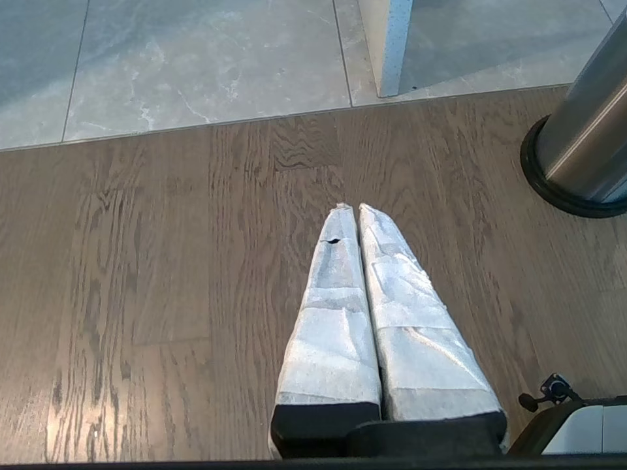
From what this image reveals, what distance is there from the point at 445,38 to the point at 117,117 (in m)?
0.742

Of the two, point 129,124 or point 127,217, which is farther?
point 129,124

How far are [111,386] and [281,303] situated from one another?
0.981 feet

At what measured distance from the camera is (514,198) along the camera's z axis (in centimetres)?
77.7

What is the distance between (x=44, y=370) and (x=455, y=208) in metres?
0.753

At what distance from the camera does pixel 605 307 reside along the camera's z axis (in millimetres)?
683

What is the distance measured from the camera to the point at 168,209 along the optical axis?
0.805 m

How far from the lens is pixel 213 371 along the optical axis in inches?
26.44

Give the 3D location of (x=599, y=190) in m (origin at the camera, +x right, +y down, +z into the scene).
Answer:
(0.481, -0.075, 0.707)

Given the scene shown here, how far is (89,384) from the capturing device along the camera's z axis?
0.674m

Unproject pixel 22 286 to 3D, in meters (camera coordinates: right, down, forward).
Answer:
(-0.518, 0.091, 0.753)

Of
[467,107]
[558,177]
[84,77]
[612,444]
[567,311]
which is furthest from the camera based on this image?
[84,77]

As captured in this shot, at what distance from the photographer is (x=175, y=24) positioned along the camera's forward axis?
1030mm

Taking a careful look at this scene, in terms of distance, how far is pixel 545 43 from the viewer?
36.96 inches

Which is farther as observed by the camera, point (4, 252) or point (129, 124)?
point (129, 124)

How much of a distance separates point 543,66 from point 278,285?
2.422ft

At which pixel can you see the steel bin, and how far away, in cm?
(618, 124), 58.8 cm

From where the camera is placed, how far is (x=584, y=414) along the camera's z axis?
396 mm
